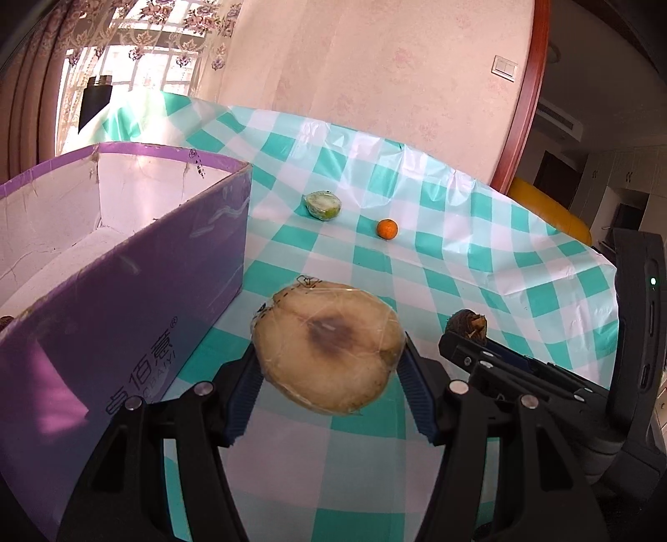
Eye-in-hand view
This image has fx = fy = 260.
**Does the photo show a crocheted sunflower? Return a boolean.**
False

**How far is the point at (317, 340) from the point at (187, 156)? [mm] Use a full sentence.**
Measured in 3D, the distance from the point at (317, 340) to the point at (187, 156) is 217 mm.

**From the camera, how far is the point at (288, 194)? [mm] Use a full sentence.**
Looking through the camera, the point at (288, 194) is about 430 mm away.

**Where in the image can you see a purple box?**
(125, 292)

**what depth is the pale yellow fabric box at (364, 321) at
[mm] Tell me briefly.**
I can't see the pale yellow fabric box here.

